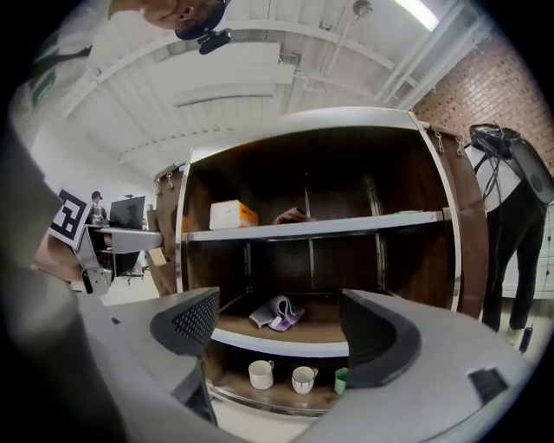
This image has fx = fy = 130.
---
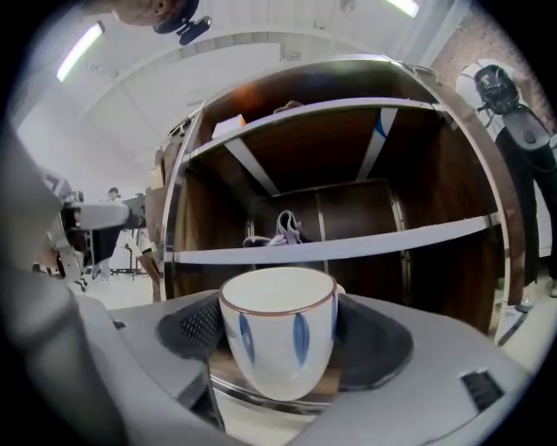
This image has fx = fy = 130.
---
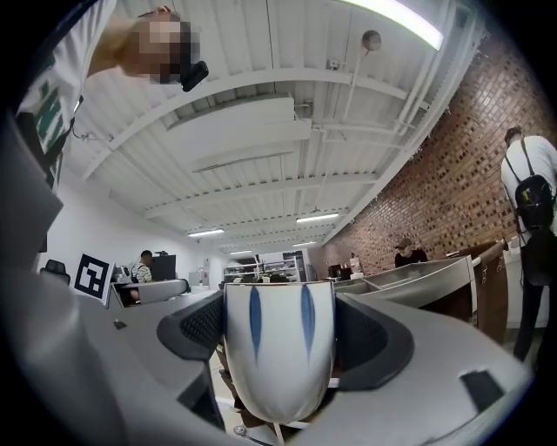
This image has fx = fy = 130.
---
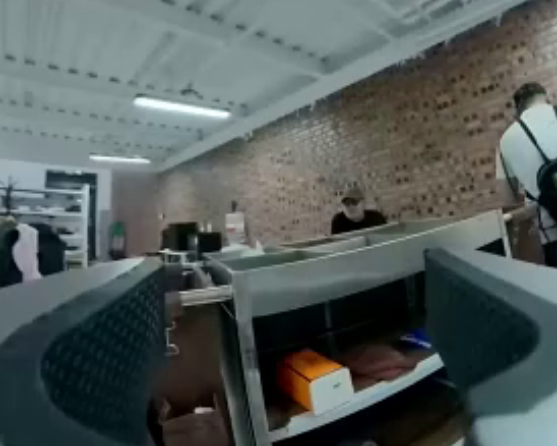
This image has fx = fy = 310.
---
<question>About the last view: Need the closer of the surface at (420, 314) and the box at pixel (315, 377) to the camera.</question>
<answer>Looking at the surface at (420, 314) and the box at pixel (315, 377), the camera sits closer to the box at pixel (315, 377).</answer>
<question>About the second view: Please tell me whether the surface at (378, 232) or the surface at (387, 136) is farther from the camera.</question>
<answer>As for the surface at (378, 232) and the surface at (387, 136), the farther away is the surface at (378, 232).</answer>
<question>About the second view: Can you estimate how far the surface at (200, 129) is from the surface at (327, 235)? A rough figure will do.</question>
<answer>From the surface at (327, 235) to the surface at (200, 129) it is 67 centimetres.</answer>
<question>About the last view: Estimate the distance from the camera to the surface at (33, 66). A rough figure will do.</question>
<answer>The surface at (33, 66) lies at roughly 264 centimetres from the camera.</answer>
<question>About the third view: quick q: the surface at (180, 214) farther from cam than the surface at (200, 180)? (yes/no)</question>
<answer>yes</answer>
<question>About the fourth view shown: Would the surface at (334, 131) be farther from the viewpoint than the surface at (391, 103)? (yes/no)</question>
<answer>yes</answer>
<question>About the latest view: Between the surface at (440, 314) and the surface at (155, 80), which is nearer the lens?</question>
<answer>From the camera's viewpoint, the closer of the surface at (155, 80) and the surface at (440, 314) is the surface at (440, 314).</answer>
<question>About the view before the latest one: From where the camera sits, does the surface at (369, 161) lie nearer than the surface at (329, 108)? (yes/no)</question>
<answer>no</answer>
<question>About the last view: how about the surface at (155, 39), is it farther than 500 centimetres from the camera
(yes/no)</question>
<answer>no</answer>
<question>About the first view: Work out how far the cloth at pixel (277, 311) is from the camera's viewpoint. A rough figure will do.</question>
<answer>The distance from the camera to the cloth at pixel (277, 311) comes out to 35 centimetres.</answer>
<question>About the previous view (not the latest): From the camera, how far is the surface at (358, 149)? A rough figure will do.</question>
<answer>The camera is separated from the surface at (358, 149) by 192 centimetres.</answer>
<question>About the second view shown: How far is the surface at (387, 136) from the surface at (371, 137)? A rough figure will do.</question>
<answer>Between the surface at (387, 136) and the surface at (371, 137), the distance is 5 centimetres.</answer>
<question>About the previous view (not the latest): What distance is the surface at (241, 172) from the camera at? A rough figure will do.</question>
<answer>From the lens, the surface at (241, 172) is about 216 centimetres away.</answer>
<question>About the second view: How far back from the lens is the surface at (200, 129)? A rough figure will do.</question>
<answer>From where the picture was taken, the surface at (200, 129) is about 37 centimetres away.</answer>
